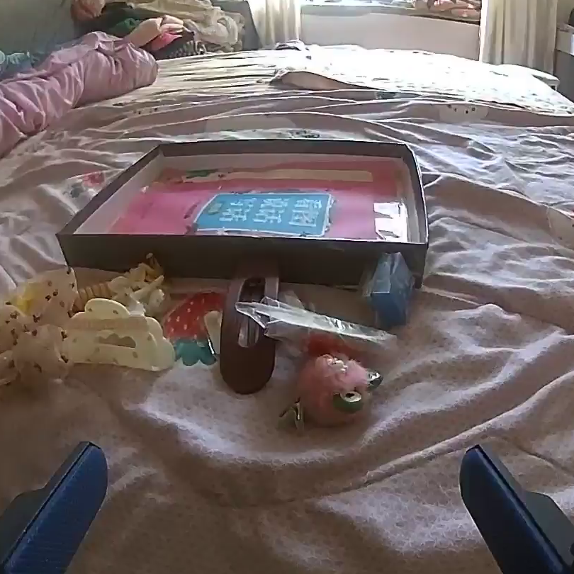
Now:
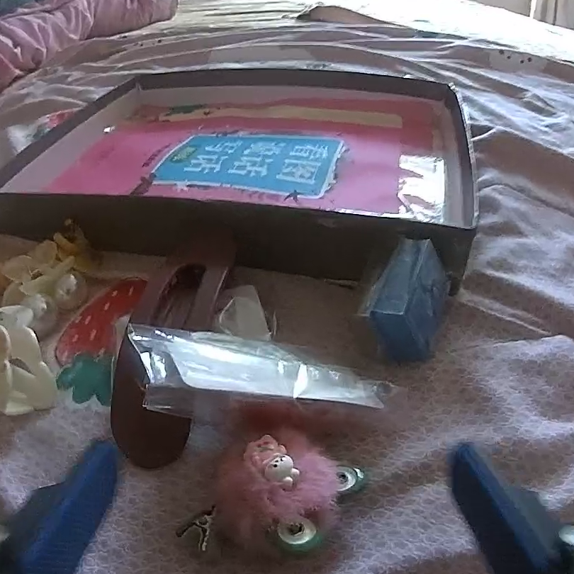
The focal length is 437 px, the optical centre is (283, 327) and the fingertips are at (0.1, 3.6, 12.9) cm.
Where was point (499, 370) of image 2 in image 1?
[451, 324]
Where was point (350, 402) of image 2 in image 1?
[367, 339]
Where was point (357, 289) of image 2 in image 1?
[357, 289]
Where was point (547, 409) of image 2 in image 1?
[483, 342]
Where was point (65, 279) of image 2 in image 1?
[156, 292]
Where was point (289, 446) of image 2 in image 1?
[339, 357]
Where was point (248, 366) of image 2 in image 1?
[311, 321]
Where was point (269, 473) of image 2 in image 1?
[333, 366]
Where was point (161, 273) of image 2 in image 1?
[232, 284]
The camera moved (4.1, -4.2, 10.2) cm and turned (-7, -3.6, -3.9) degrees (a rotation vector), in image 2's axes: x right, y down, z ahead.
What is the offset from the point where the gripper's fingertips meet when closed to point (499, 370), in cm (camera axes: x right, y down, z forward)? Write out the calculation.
Same point in image 1: (451, 324)
Lens distortion: large, but it mostly cancels out here
With the camera's turn undone = (451, 324) rotated by (7, 3.6, 3.9) degrees = (486, 282)
Shift in y = 282 - 370 = -88 px
Pixels from centre = 282 - 327 = -45 px
Depth = (focal length · move down - pixels from centre · move ahead) / shift = (437 · (-4.2) - (-45) · 10.2) / (-88) = (-1835.4 - (-459)) / (-88) = -1376.4 / (-88) = 15.6 cm
Right of the camera ≈ 8.4 cm
Down from the camera ≈ 1.7 cm
Offset = (right, down, depth) - fingertips = (8.4, 1.7, 15.6) - (0.1, 3.6, 12.9) = (8.3, -1.9, 2.7) cm
Would closing now pinch that exact spot? no
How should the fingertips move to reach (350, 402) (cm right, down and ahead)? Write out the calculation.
Same point in image 1: (367, 339)
Lens distortion: small
With the camera's turn undone = (367, 339) rotated by (7, 3.6, 3.9) degrees = (397, 292)
Shift in y = 292 - 402 = -110 px
Pixels from centre = 292 - 327 = -35 px
Depth = (focal length · move down - pixels from centre · move ahead) / shift = (437 · (-4.2) - (-35) · 10.2) / (-110) = (-1835.4 - (-357)) / (-110) = -1478.4 / (-110) = 13.4 cm
Right of the camera = (x - centre x) · depth / focal length = (350 - 283) · 13.4 / 437 = 2.1 cm
Down from the camera = (y - centre y) · depth / focal length = (402 - 327) · 13.4 / 437 = 2.3 cm
Offset = (right, down, depth) - fingertips = (2.1, 2.3, 13.4) - (0.1, 3.6, 12.9) = (2.0, -1.3, 0.5) cm
Would closing now pinch that exact spot? maybe
